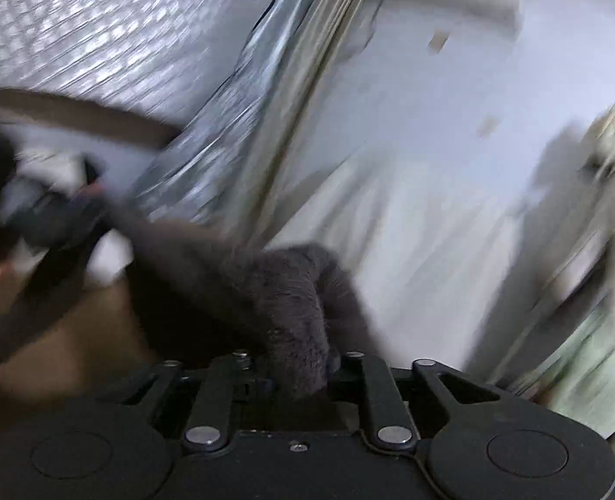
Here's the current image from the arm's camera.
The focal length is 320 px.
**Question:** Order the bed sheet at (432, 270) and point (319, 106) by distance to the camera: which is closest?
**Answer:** The bed sheet at (432, 270)

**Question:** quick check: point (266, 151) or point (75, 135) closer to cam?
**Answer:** Point (75, 135)

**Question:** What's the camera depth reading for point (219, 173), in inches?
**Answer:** 54.5 in

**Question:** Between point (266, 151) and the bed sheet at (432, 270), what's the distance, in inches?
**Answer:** 36.0 in

